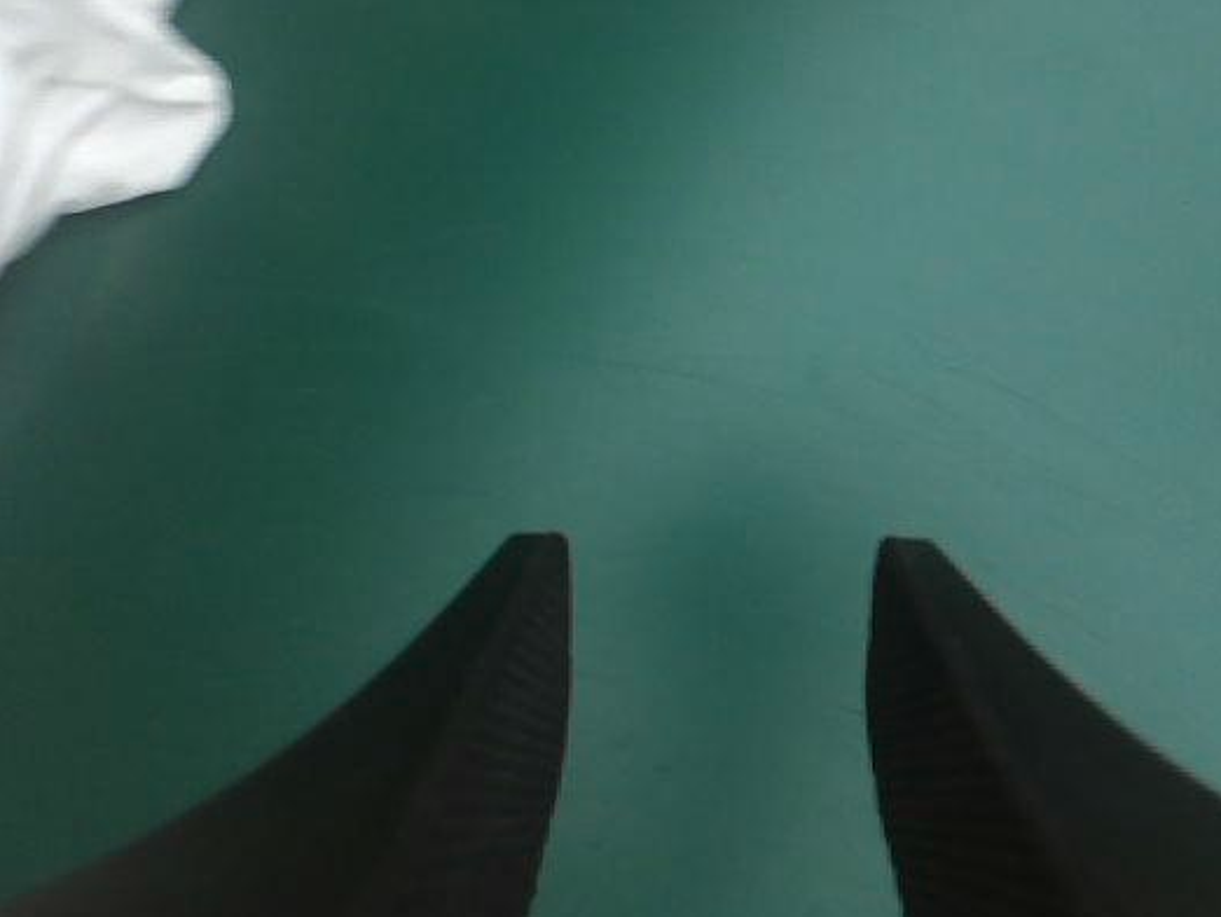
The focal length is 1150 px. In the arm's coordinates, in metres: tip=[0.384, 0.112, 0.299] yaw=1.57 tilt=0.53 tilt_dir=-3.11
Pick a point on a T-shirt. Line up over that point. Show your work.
T-shirt: pixel (54, 69)
Spot straight below the gripper: (716, 554)
Gap right in the picture ≈ -0.201 m
Gap up in the picture ≈ 0.139 m
Picture right, in the arm's axes = (cos(yaw), sin(yaw)) = (cos(1.57), sin(1.57)) = (0.001, 1.000)
Picture up, in the arm's axes = (-sin(yaw), cos(yaw)) = (-1.000, 0.001)
Move = gap right × picture right + gap up × picture up = -0.201 × (0.001, 1.000) + 0.139 × (-1.000, 0.001) = (-0.139, -0.201) m
Target = tip + move = (0.384, 0.112) + (-0.139, -0.201) = (0.245, -0.089) m
Distance to move = √((-0.139)² + (-0.201)²) = 0.244 m
Already lined up (within 0.02 m)? 0.244 ≥ 0.02, so no
